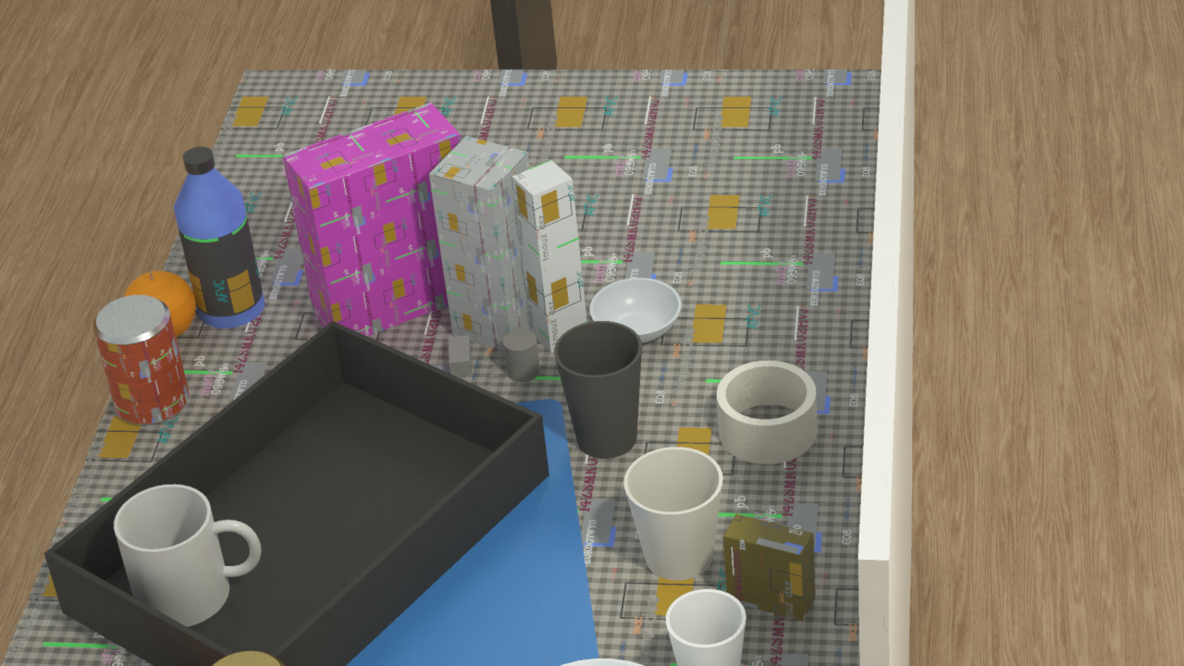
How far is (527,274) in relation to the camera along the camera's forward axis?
2.38 metres

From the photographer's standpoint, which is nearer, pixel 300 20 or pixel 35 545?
pixel 35 545

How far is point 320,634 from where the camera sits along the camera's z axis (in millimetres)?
2052

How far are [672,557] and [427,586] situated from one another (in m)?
0.22

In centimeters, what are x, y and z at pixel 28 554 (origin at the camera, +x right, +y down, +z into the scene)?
(-77.8, 30.6, 334.6)

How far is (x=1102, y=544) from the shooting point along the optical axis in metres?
3.20

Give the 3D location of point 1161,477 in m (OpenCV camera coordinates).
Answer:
(0.771, 0.196, 3.287)

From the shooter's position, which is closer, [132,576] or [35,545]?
[132,576]

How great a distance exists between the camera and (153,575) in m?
2.11

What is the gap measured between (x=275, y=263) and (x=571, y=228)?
0.39 metres

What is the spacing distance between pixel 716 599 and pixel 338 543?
386 millimetres

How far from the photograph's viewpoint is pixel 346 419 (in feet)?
7.70

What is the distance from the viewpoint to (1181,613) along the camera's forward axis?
3.09 metres

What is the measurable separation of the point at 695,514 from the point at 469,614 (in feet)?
0.73

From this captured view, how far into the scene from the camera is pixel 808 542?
2.06 m

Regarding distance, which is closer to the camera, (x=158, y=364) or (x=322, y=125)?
(x=158, y=364)

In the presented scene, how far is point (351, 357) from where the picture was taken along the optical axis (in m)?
2.36

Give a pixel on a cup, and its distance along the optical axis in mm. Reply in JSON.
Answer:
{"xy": [601, 385], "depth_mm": 2208}
